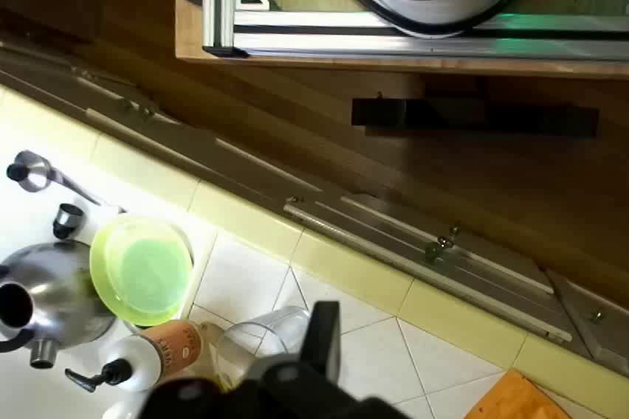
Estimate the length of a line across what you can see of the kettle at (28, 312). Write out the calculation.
True span ≈ 19.1 cm
Edges: (11, 255), (46, 368)
Span in the image = √((46 − 11)² + (368 − 255)²) = 118 px
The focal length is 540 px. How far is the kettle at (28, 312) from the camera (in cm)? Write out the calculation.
Depth = focal length × true span ÷ span in the image = 540 × 19.1 ÷ 118 = 87.4 cm
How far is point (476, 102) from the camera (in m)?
1.402
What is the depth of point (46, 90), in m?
0.778
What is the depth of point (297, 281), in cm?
70.5
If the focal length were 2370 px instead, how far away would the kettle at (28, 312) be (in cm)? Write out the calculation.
Depth = focal length × true span ÷ span in the image = 2370 × 19.1 ÷ 118 = 383.6 cm
